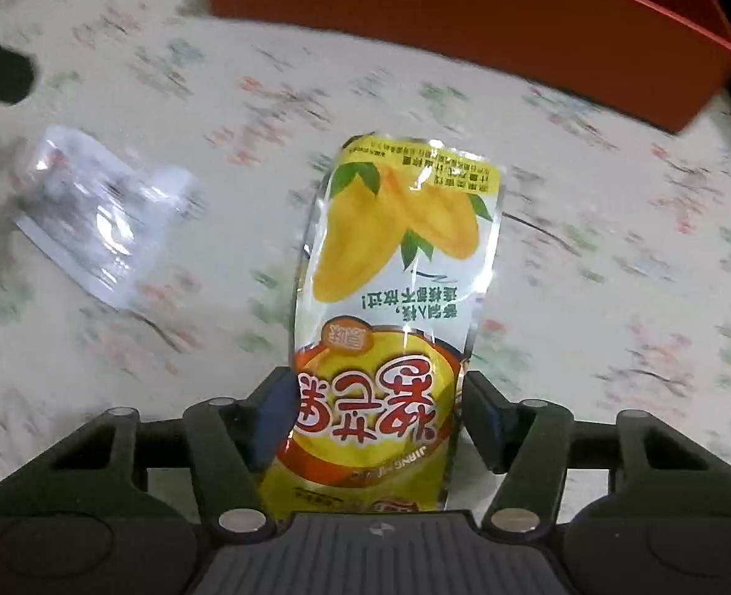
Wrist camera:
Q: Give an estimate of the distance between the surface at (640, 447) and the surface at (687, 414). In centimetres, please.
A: The surface at (640, 447) and the surface at (687, 414) are 13.9 centimetres apart.
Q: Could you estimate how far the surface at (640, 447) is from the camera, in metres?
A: The surface at (640, 447) has a depth from the camera of 0.072 metres.
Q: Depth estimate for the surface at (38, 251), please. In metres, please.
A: The surface at (38, 251) appears at a camera distance of 0.178 metres.
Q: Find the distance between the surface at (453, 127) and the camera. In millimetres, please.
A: The z-distance from the camera to the surface at (453, 127) is 204 millimetres.
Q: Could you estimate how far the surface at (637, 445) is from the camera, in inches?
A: In this image, the depth of the surface at (637, 445) is roughly 2.9 inches.
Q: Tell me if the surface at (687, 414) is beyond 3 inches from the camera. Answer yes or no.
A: yes
